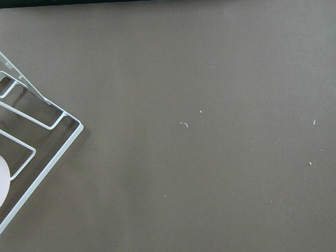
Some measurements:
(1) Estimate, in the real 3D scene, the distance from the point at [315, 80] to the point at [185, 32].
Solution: 18.8 centimetres
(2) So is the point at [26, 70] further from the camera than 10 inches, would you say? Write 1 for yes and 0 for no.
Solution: 1
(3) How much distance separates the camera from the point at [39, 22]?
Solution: 45.0 centimetres
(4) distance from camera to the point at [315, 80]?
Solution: 42.6 centimetres
